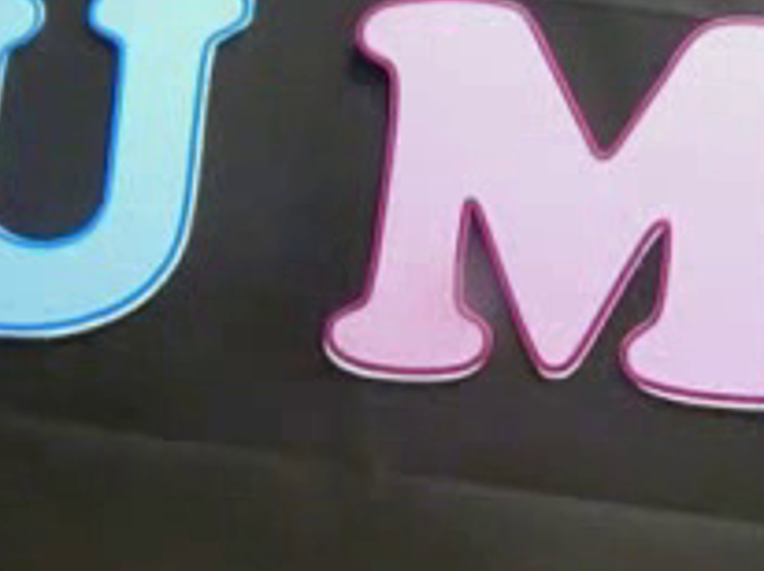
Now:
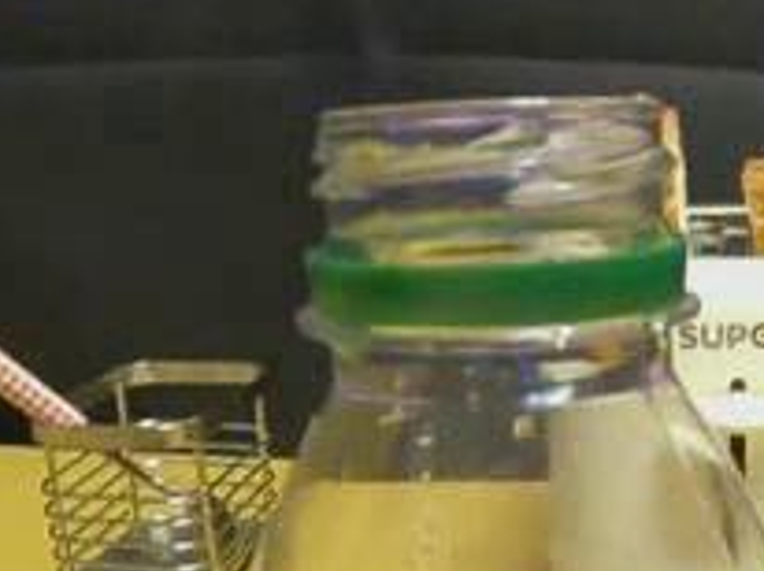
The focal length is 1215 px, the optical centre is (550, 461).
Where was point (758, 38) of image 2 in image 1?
[696, 480]
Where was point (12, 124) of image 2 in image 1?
[57, 466]
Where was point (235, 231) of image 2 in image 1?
out of view
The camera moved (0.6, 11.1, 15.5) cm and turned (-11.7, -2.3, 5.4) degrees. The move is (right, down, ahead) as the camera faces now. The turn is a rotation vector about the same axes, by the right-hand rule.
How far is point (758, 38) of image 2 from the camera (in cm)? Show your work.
Match in image 1: (696, 480)
Lens distortion: too large to triangulate
Depth by eye ~ 64.0 cm
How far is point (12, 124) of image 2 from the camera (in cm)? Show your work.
Match in image 1: (57, 466)
Lens distortion: too large to triangulate
Depth by eye ~ 70.2 cm
